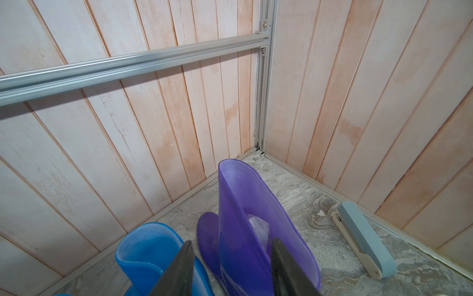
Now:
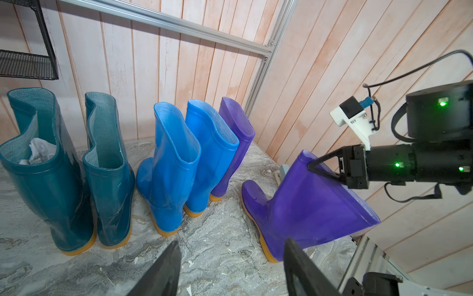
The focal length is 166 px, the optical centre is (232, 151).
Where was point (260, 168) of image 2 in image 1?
[305, 215]
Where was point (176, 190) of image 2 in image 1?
out of view
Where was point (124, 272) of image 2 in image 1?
out of view
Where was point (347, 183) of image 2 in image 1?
moved
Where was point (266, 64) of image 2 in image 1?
[266, 56]
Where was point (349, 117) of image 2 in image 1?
moved
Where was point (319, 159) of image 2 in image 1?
moved
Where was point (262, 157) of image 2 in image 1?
[302, 191]
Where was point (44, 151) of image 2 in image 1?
out of view
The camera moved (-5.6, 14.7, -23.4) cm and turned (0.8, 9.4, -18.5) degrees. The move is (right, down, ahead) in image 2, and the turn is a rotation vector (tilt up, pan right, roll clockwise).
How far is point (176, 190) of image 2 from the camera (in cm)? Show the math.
Same point in image 1: out of view, so can't triangulate
Depth by eye: about 29.7 cm
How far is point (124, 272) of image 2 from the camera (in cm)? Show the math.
Same point in image 1: out of view, so can't triangulate
Depth by eye: about 33.9 cm
